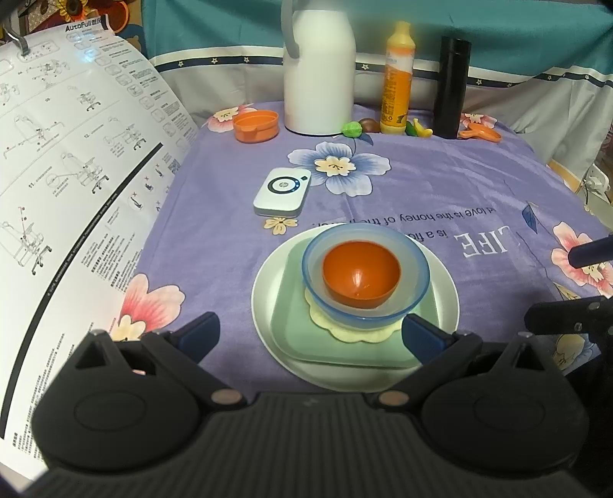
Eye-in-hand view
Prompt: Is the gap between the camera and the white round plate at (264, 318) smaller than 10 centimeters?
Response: no

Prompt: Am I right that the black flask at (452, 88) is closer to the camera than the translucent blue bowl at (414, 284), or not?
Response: no

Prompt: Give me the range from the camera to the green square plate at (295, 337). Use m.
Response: 0.227 meters

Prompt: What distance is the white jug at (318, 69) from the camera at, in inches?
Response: 17.4 inches

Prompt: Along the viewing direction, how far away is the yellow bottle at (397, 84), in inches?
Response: 18.1 inches

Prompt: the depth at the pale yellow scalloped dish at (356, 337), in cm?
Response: 21.9 centimeters

